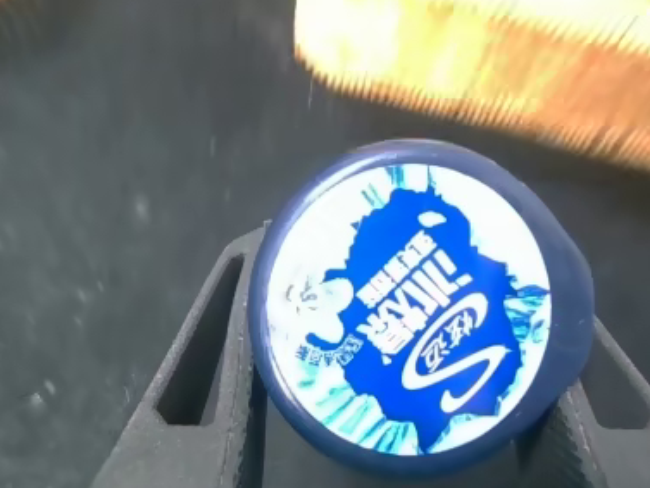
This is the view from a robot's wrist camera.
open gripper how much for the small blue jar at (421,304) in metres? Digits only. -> 0.048
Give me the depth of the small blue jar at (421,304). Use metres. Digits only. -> 0.079
